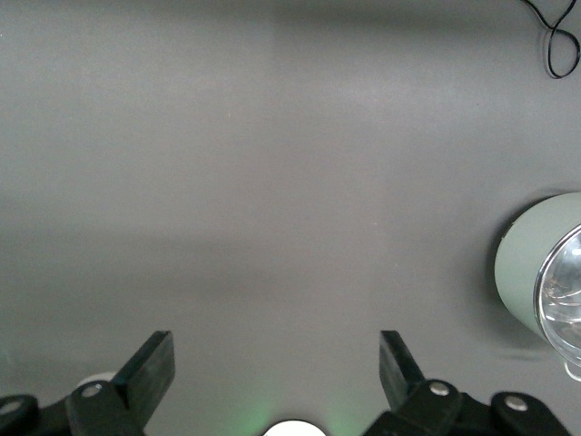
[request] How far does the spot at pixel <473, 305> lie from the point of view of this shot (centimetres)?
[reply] 63.3
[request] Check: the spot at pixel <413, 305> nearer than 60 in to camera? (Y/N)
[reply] Y
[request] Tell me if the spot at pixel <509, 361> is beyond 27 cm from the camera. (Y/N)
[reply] Y
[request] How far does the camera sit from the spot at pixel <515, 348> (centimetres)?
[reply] 64.7
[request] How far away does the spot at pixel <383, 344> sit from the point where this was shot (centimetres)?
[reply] 13.9
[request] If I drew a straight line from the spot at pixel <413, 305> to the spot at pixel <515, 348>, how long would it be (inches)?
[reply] 8.3
